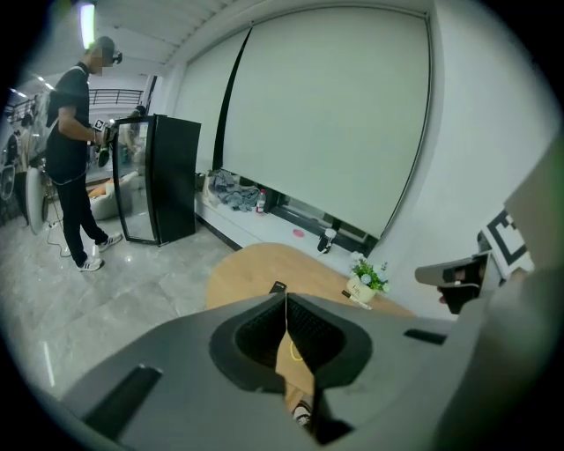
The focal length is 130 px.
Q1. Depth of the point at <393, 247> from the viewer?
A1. about 22.2 in

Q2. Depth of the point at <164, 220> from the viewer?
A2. about 36.1 in

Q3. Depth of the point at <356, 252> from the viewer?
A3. about 36.3 in

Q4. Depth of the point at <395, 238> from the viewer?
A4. about 22.6 in

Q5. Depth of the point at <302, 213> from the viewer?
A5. about 50.7 in

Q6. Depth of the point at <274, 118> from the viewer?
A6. about 34.6 in

